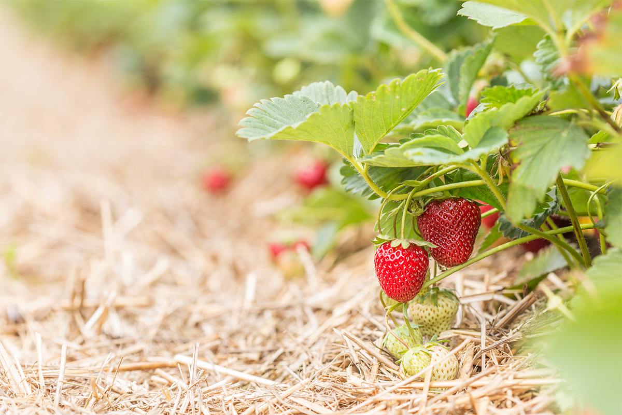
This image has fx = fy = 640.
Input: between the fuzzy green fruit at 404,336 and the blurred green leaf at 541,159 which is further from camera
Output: the fuzzy green fruit
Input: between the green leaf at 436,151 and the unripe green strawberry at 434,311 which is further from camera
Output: the unripe green strawberry
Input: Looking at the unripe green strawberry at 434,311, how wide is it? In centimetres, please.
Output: approx. 2.4 centimeters
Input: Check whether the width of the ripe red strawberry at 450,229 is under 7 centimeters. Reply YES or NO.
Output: YES
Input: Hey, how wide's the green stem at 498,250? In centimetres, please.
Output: approx. 0.3 centimeters
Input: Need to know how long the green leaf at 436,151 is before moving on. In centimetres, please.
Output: approx. 6.9 centimeters
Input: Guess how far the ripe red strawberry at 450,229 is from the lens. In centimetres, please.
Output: approx. 33.4 centimeters
